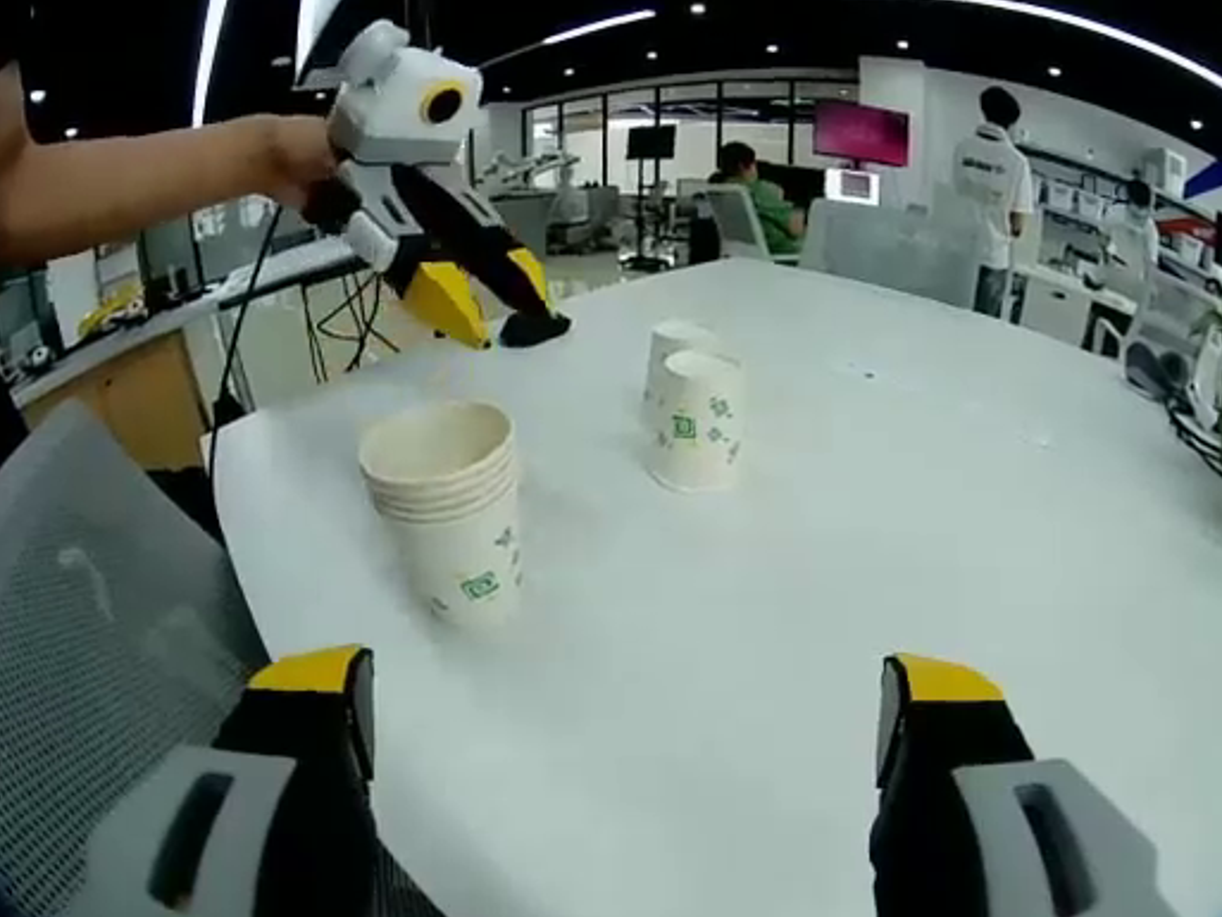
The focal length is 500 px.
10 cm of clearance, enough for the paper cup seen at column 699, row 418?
Yes.

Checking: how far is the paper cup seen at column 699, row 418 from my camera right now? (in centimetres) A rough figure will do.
Approximately 33 cm.

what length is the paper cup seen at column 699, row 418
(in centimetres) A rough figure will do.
Approximately 10 cm.

